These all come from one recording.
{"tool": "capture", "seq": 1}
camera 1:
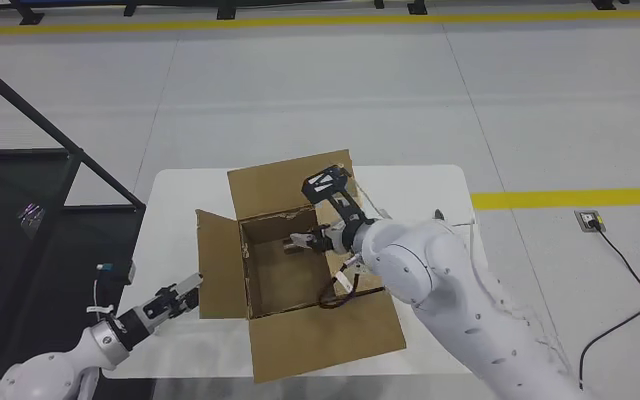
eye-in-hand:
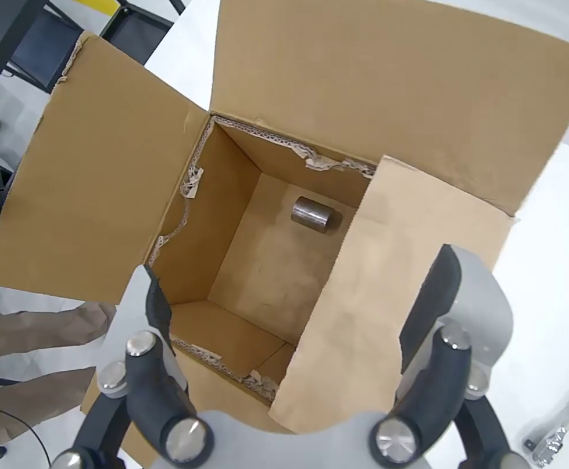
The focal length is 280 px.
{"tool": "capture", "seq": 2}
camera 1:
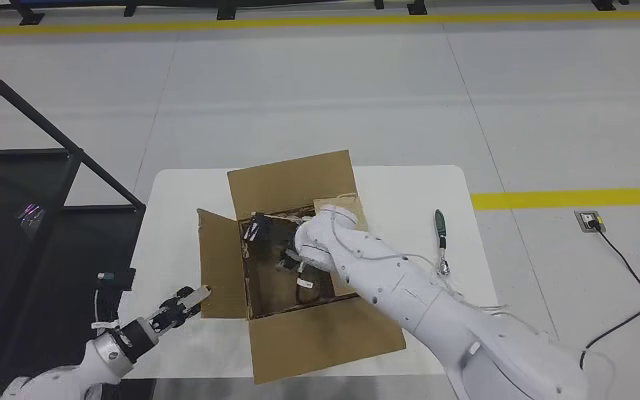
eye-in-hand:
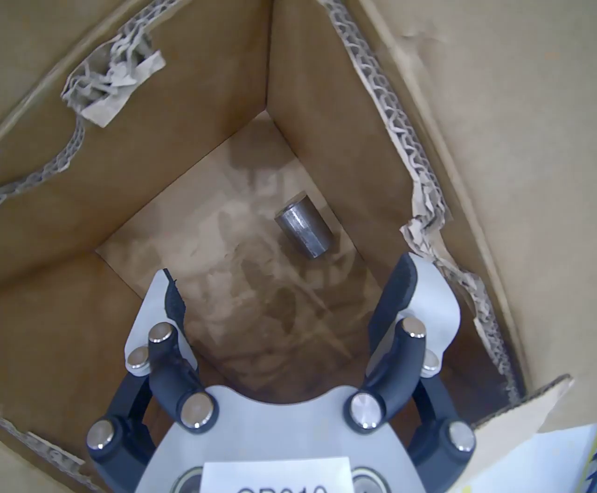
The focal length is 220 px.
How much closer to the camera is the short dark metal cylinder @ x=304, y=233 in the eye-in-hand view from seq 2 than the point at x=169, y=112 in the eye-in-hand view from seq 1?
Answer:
8.3 cm
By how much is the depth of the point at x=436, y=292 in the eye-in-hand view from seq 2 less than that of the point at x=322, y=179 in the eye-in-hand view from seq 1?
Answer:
25.3 cm
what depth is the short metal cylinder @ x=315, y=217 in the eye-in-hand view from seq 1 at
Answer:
38.0 cm
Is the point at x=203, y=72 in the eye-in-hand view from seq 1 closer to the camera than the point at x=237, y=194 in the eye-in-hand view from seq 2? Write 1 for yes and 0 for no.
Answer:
0
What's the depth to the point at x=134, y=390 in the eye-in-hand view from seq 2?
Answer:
7.3 cm
